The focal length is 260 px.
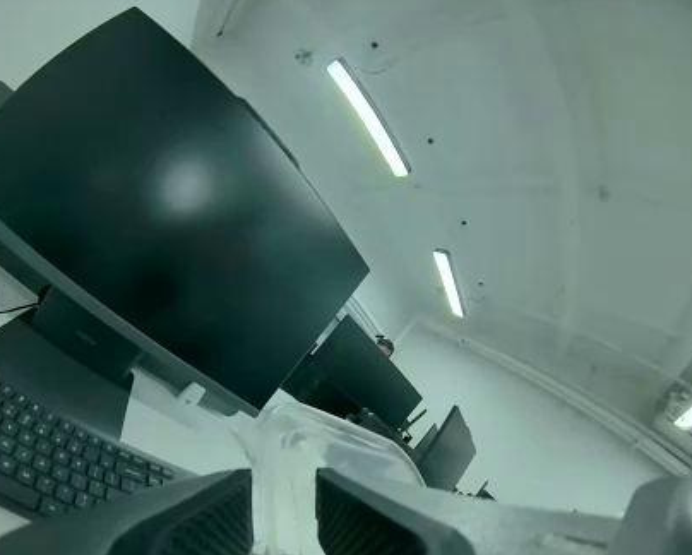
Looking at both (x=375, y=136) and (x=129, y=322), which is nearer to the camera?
(x=129, y=322)

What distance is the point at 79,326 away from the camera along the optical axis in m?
0.233

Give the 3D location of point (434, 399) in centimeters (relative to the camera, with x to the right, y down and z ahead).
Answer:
(128.7, 162.1, 334.7)

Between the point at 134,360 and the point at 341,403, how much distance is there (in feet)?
2.525

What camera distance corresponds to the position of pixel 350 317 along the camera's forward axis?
920mm

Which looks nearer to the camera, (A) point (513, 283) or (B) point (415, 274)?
(A) point (513, 283)

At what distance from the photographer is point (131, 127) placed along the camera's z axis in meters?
0.217

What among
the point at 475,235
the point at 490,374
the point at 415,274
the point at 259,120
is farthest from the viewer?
the point at 415,274

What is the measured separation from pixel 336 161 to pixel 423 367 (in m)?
3.070

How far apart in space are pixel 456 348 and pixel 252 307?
4089mm

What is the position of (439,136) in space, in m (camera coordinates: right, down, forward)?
(0.917, -1.359, 2.478)

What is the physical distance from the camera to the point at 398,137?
2723 mm

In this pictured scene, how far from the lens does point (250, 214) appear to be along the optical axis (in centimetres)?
31.6

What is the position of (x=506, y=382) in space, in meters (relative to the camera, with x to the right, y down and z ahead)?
(2.270, 1.310, 3.255)

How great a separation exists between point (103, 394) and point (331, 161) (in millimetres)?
3415

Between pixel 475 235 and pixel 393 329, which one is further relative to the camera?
pixel 393 329

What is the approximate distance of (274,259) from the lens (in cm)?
34.1

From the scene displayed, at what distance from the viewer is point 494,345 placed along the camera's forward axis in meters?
3.736

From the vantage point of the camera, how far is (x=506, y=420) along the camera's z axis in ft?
9.493

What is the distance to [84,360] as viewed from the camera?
0.235m

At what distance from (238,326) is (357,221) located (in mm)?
3373

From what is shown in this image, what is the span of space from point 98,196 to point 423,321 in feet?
14.896

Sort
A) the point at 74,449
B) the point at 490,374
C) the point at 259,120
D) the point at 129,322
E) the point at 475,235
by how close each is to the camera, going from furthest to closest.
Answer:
the point at 490,374
the point at 475,235
the point at 259,120
the point at 129,322
the point at 74,449
